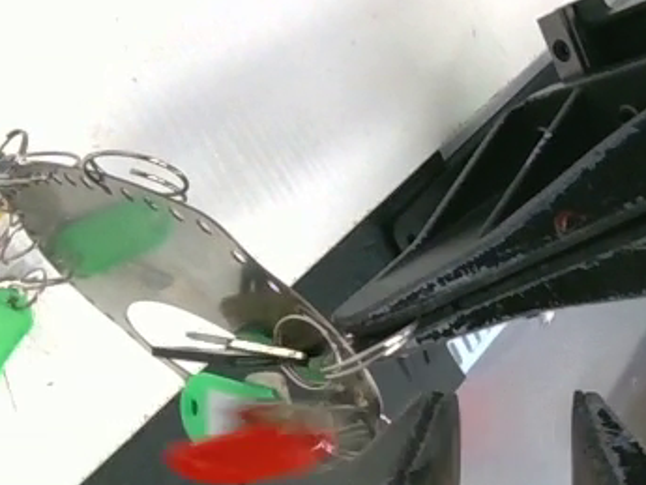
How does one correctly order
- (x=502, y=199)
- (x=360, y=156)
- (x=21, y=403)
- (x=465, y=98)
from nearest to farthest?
(x=502, y=199), (x=21, y=403), (x=360, y=156), (x=465, y=98)

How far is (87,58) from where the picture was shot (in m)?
0.36

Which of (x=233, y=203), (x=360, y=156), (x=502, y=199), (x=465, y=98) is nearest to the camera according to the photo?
(x=502, y=199)

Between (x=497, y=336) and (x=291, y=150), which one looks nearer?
(x=291, y=150)

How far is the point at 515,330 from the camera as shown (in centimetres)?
53.2

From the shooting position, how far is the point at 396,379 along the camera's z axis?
46.6 cm

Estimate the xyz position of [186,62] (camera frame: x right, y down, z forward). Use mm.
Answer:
(-56, -78, 386)

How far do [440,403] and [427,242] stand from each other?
0.07m

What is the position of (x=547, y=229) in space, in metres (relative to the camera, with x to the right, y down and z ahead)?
(0.046, -0.003, 0.162)

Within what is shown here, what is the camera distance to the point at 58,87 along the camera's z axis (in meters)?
0.36

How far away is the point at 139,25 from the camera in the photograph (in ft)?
1.23

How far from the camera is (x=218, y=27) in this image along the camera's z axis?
15.52 inches

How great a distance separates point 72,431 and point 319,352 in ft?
0.69

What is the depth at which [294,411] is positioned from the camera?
19.6 centimetres

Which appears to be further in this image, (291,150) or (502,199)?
(291,150)

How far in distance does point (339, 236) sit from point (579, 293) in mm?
279

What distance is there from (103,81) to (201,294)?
0.628 feet

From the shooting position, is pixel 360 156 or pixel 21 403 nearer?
pixel 21 403

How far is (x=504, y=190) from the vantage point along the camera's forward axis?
19.4cm

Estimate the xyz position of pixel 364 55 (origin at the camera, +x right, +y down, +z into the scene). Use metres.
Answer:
(0.024, -0.098, 0.445)

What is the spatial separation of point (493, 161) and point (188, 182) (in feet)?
0.69

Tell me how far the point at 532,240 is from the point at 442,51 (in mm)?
334

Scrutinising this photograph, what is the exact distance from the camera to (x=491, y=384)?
519 mm
